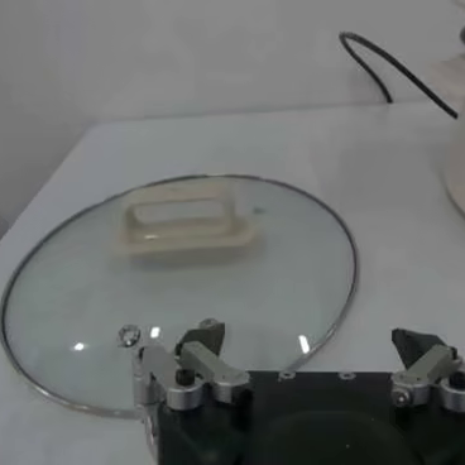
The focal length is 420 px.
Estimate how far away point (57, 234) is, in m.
0.385
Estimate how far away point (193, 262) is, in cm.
34.3
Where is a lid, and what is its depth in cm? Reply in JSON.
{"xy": [228, 249], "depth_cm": 35.6}
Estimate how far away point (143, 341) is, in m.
0.280
